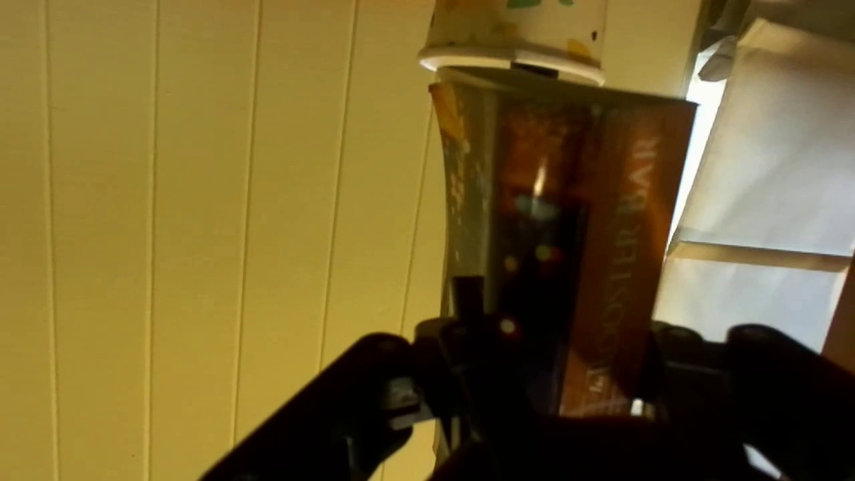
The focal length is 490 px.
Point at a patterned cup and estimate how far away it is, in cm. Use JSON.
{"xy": [518, 31], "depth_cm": 19.2}
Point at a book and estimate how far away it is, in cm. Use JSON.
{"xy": [567, 226], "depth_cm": 11.3}
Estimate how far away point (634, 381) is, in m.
0.127
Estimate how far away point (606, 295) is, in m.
0.117
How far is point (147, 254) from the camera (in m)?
0.458
